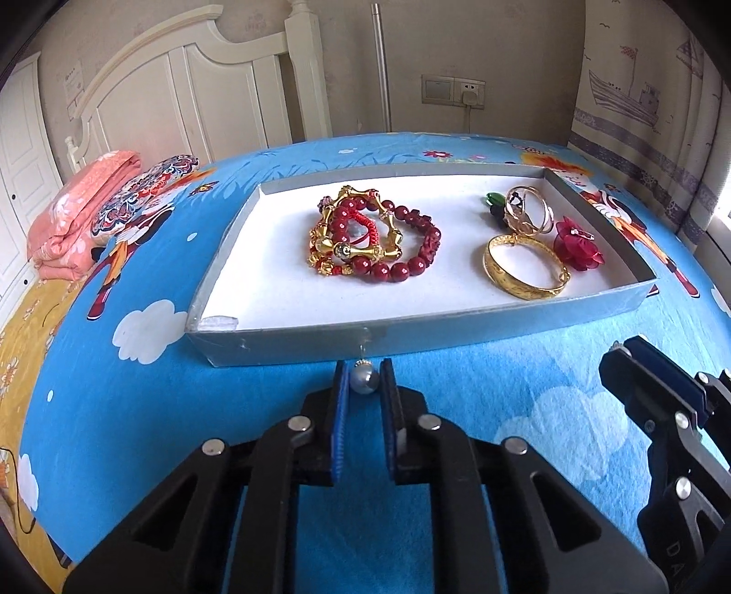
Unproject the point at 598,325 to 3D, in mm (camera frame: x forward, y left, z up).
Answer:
(134, -149, -16)

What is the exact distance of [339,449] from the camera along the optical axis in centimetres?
7.3

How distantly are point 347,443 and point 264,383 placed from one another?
5.3 cm

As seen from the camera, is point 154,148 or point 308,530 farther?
point 154,148

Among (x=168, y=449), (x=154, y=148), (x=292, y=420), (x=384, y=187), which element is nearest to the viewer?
(x=292, y=420)

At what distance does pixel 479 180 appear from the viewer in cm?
23.6

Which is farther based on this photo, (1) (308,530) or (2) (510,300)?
(2) (510,300)

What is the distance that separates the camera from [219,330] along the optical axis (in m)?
0.114

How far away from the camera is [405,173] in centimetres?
23.5

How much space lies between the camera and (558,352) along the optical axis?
0.127 meters

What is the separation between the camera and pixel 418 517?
3.36 inches

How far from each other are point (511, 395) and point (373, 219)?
0.149m

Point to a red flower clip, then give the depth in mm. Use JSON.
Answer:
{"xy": [577, 244], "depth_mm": 152}

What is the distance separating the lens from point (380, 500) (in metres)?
0.092

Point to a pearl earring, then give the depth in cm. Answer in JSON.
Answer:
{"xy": [364, 379], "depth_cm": 12.0}

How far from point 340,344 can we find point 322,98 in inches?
29.84

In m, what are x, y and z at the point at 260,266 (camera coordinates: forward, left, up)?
(0.190, 0.074, 0.025)

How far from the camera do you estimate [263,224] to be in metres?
0.218

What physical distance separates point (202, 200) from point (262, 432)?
0.313 meters

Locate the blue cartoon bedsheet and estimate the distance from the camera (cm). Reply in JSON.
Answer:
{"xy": [138, 412], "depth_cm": 11.9}

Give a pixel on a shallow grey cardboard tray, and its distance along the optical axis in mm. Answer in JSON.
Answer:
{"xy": [282, 347], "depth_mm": 125}

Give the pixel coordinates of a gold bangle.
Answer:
(526,269)
